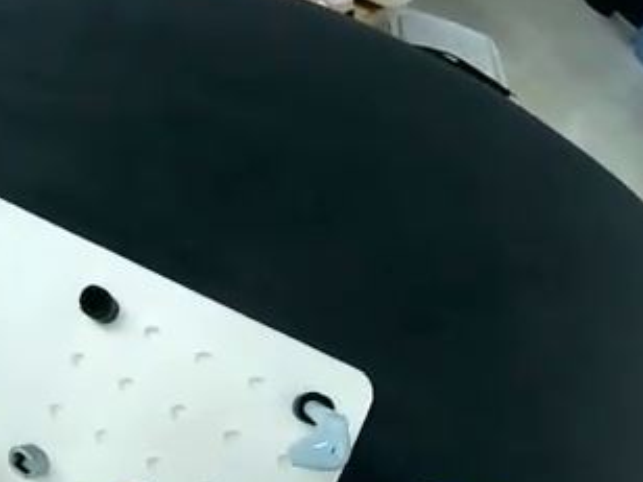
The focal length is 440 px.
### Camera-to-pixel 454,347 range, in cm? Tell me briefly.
Pixel 454,347 sits 17.0 centimetres from the camera.

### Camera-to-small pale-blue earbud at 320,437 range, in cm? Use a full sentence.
The small pale-blue earbud at 320,437 sits 11.1 centimetres from the camera.

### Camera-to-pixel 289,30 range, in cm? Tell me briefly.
Pixel 289,30 sits 21.7 centimetres from the camera.

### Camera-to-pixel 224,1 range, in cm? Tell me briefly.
Pixel 224,1 sits 21.9 centimetres from the camera.

